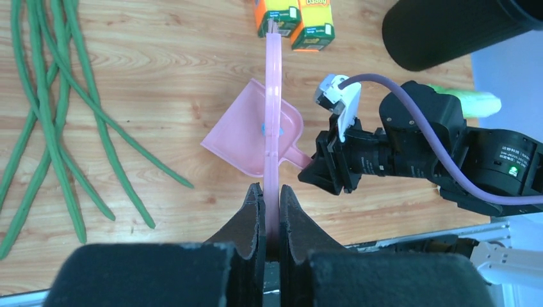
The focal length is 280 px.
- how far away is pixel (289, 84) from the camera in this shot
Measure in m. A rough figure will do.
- 0.59m
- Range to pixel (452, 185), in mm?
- 277mm
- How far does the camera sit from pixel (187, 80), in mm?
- 519mm
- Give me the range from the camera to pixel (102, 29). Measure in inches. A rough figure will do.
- 19in
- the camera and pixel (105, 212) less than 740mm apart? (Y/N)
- Y
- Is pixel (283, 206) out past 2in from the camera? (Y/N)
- Y
